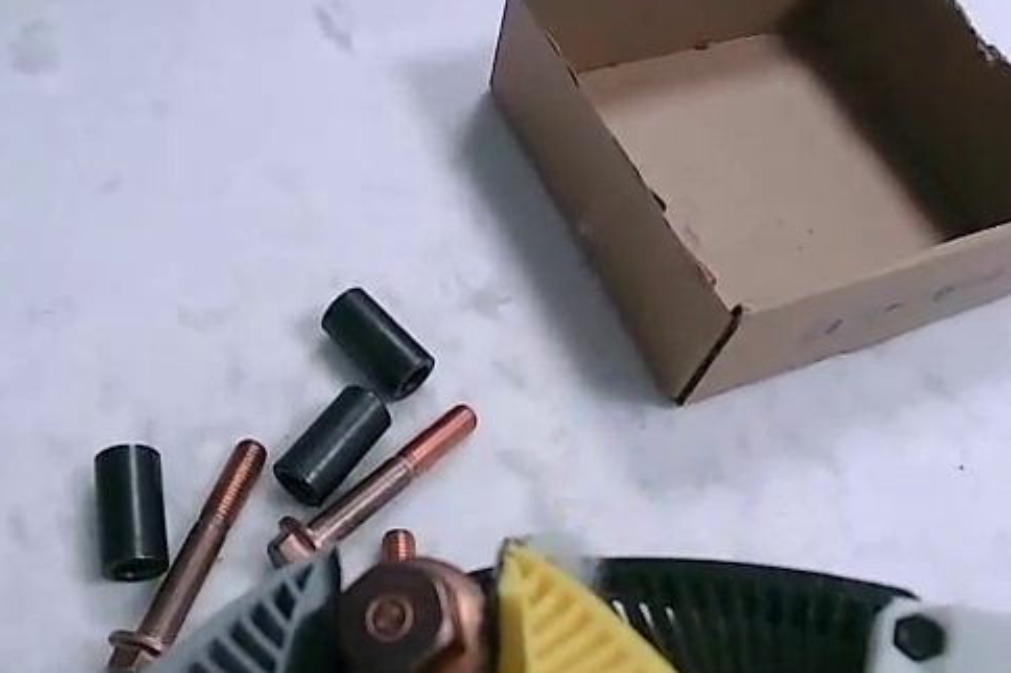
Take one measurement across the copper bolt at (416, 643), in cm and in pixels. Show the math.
Physical size ≈ 1.9 cm
Edges: (338, 647), (488, 640)
Size in pixels = √((488 − 338)² + (647 − 640)²) = 150 px
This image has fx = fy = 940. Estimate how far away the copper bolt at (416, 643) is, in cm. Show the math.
Distance = focal length × physical size ÷ size in pixels = 940 × 1.9 ÷ 150 = 11.9 cm
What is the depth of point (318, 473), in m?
0.26
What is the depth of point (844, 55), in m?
0.38
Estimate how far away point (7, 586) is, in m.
0.25
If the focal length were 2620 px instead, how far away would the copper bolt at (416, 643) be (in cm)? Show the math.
Distance = focal length × physical size ÷ size in pixels = 2620 × 1.9 ÷ 150 = 33.2 cm
